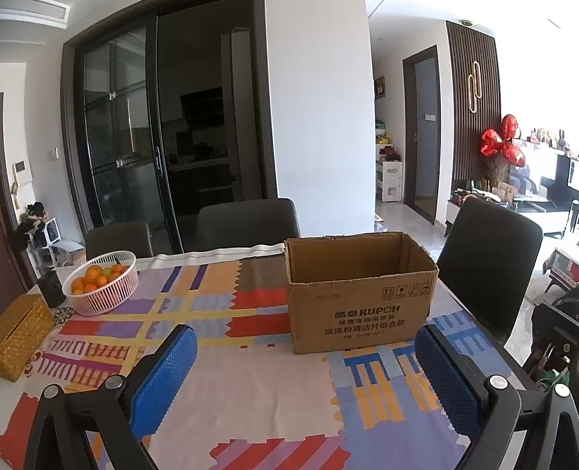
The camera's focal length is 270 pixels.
**Question:** The surface at (266, 424) or the patterned tablecloth at (240, 389): which one is nearer the camera?
**Answer:** The surface at (266, 424), by the look of it.

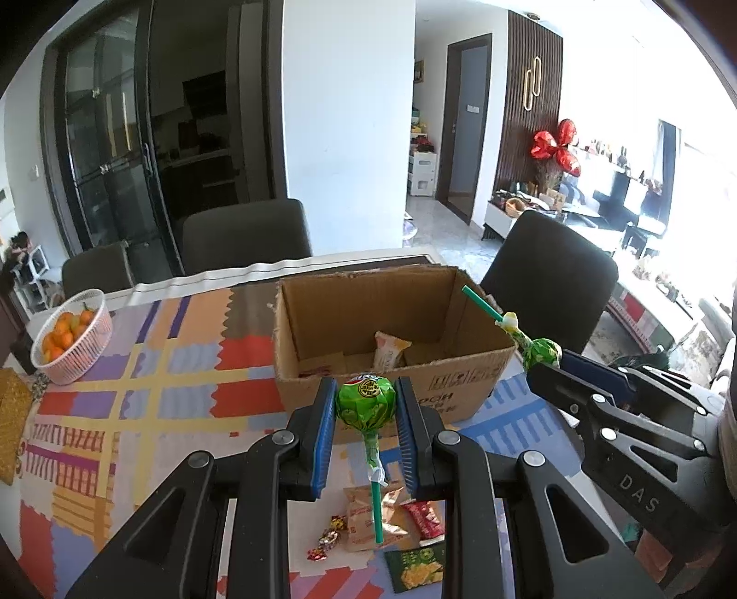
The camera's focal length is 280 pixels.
**Question:** The green lollipop at (366, 404) or the open cardboard box at (303, 392): which one is nearer the camera?
**Answer:** The green lollipop, by the look of it.

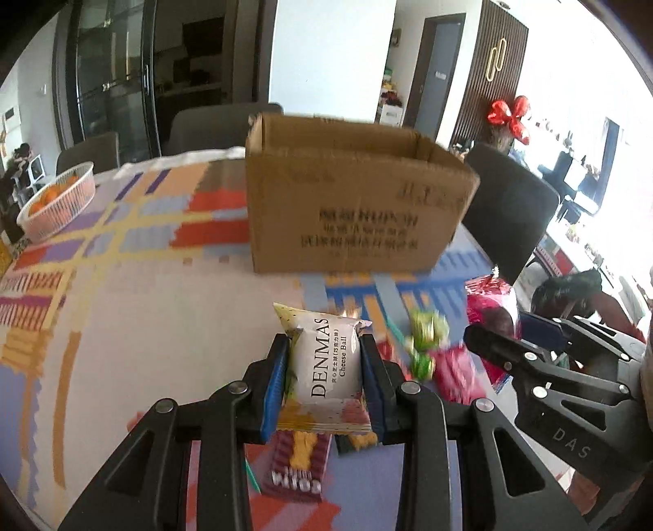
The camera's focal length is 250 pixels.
**Question:** The purple Costa packet at (298, 466) or the red packet at (453, 372): which one is nearer the camera?
**Answer:** The purple Costa packet, by the look of it.

